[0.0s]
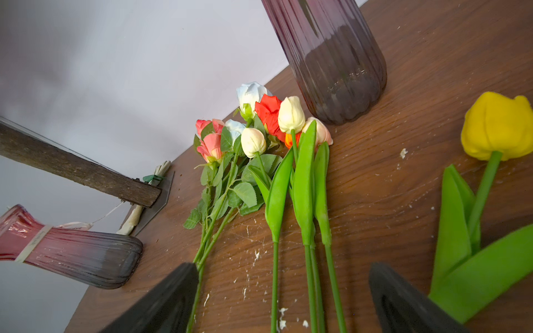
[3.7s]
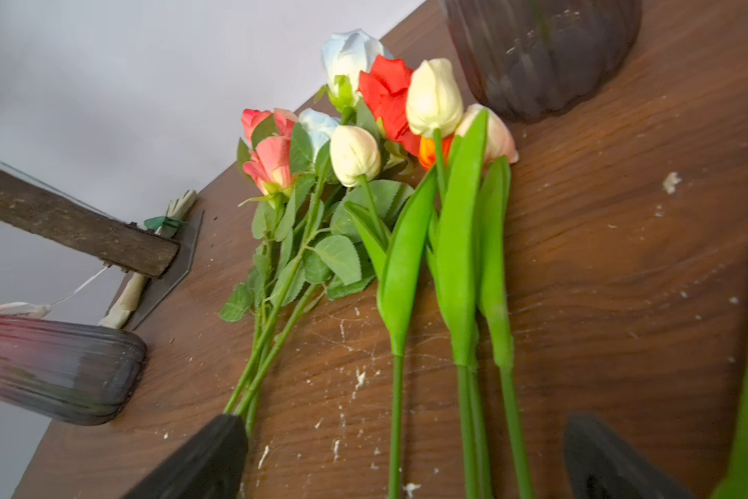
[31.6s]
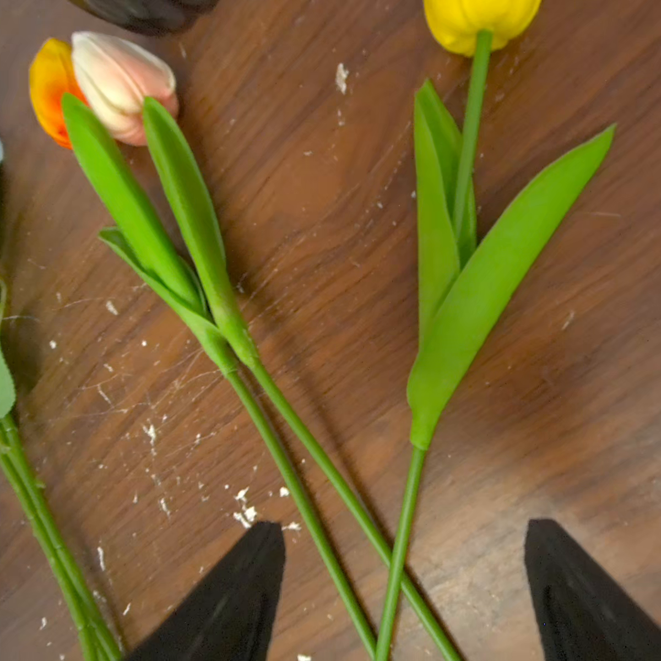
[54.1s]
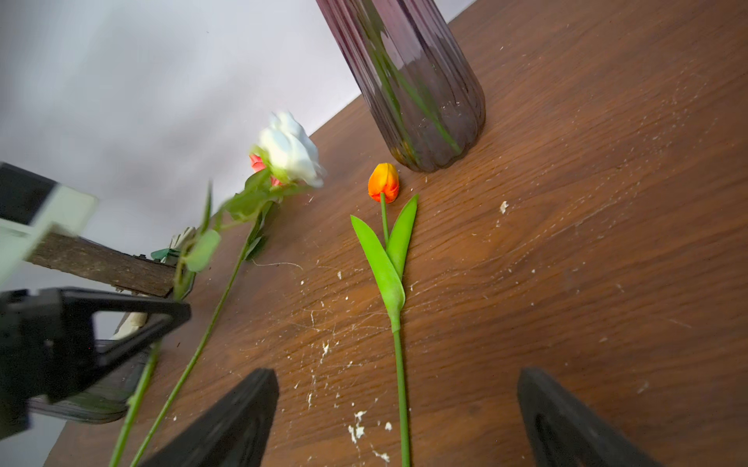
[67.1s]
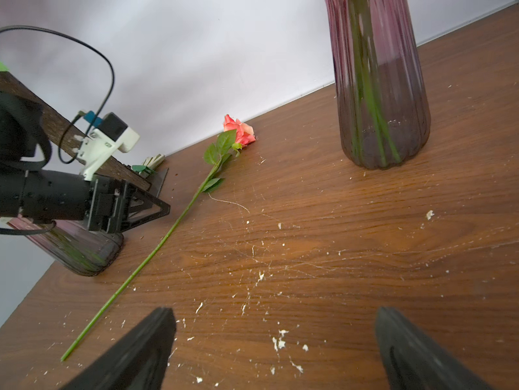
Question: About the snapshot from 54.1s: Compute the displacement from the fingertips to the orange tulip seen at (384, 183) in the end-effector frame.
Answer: 0.7cm left, 1.1cm up, 20.5cm forward.

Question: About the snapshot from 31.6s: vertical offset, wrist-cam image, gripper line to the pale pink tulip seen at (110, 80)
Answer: 10.7cm up.

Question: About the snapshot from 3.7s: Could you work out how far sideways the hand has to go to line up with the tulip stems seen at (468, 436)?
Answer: 2.8cm right.

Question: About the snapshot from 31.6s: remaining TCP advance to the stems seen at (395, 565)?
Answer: 3.3cm.

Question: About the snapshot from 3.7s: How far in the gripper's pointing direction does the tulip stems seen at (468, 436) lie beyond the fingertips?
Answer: 3.5cm.

